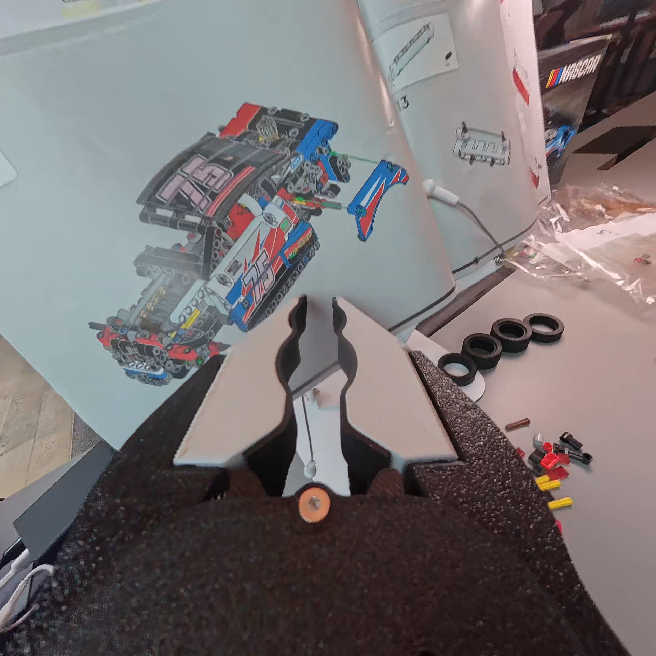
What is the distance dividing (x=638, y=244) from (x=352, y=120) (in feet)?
1.659

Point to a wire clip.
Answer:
(440, 190)

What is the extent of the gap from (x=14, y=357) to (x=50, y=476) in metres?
2.399

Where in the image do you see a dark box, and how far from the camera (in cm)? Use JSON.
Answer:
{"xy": [585, 71], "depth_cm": 39.9}

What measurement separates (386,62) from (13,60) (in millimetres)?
177

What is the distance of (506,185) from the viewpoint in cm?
20.9

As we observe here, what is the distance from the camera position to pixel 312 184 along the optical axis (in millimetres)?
145

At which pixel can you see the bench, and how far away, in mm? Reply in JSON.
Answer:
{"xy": [568, 372], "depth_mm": 312}

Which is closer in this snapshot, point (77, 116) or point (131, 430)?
point (77, 116)

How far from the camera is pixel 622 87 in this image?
3078mm

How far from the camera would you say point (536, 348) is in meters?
0.344

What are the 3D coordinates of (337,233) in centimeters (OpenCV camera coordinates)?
(0.5, -5.2, 15.0)

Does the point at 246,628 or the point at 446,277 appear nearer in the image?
the point at 246,628

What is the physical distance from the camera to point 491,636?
0.038 meters

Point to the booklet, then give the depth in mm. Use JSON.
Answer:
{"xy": [106, 142], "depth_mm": 123}

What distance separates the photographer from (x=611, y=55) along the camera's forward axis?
9.081ft

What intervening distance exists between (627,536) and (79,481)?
508 millimetres

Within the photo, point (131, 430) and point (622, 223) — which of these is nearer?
point (131, 430)

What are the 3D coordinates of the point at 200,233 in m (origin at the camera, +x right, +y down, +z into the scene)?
(-0.064, -0.047, 0.137)

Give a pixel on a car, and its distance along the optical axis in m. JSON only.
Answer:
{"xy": [227, 241], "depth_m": 0.140}

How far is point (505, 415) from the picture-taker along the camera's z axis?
0.292 metres

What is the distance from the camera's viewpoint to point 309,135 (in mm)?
141
